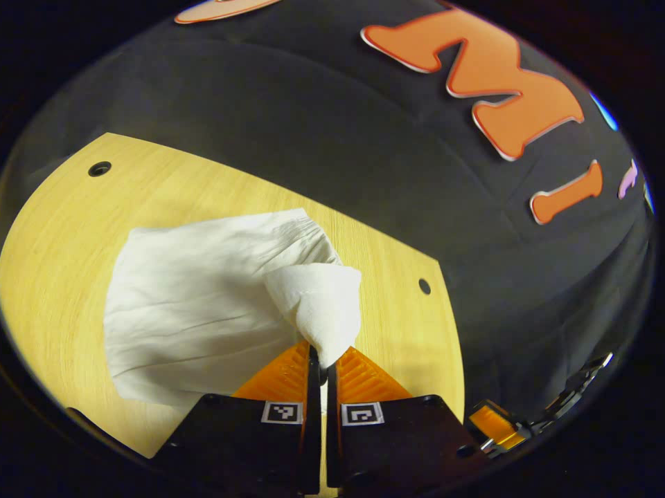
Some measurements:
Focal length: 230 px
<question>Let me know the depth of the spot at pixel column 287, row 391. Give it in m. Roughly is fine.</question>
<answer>About 0.08 meters</answer>
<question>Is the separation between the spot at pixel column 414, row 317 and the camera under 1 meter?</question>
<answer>Yes</answer>
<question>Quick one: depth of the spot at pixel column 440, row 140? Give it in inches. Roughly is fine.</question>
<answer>About 14 inches</answer>
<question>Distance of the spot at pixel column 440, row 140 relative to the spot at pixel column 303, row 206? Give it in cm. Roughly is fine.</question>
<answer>About 38 centimeters</answer>
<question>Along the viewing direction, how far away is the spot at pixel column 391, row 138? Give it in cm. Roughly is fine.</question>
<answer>About 37 centimeters</answer>
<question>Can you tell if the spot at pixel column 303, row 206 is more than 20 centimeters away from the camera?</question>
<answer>Yes</answer>
